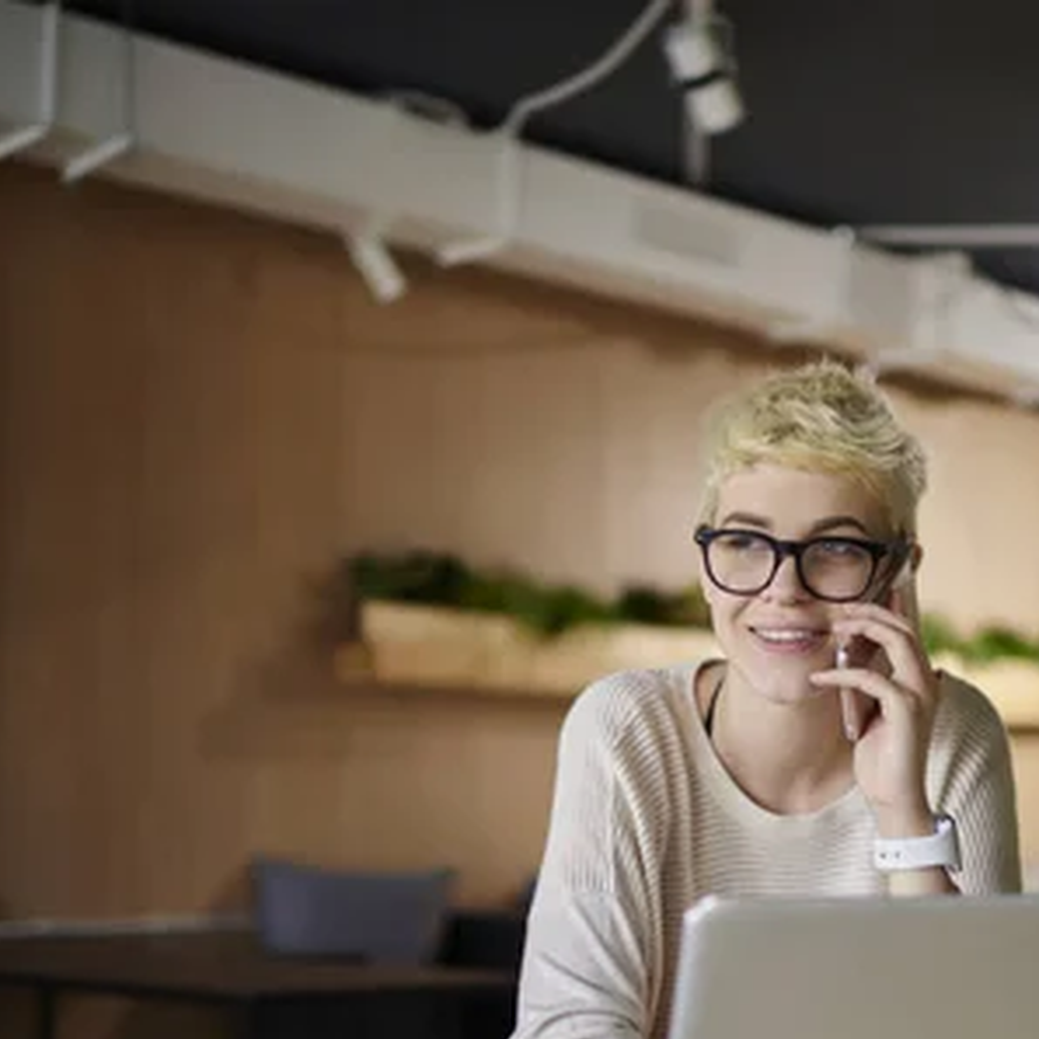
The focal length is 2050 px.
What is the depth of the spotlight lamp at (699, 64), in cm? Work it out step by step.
Edges: (694, 9), (717, 135)
Actual span ≈ 32.1 cm
Span in pixels = √((717 - 694)² + (135 - 9)²) = 128 px
Depth = focal length × actual span / span in pixels = 2050 × 32.1 / 128 = 514.1 cm
